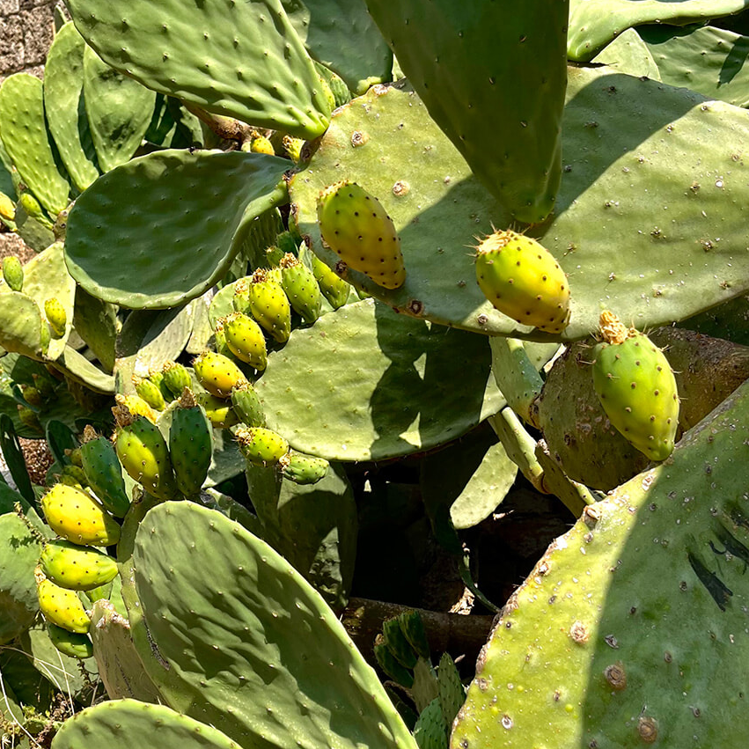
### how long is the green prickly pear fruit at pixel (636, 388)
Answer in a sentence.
Measured end to end, the green prickly pear fruit at pixel (636, 388) is approximately 8.3 cm.

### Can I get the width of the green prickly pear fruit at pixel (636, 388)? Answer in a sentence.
The span of the green prickly pear fruit at pixel (636, 388) from edge to edge is 4.1 cm.

